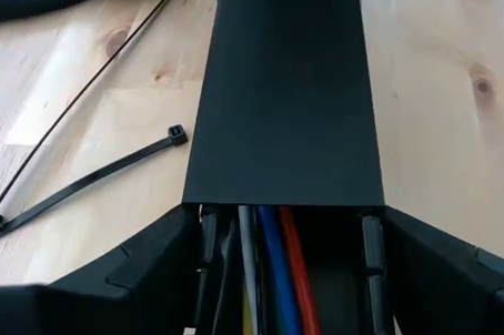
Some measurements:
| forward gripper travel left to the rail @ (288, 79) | 1.3 centimeters |
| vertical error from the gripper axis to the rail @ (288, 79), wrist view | up by 4.1 centimeters |
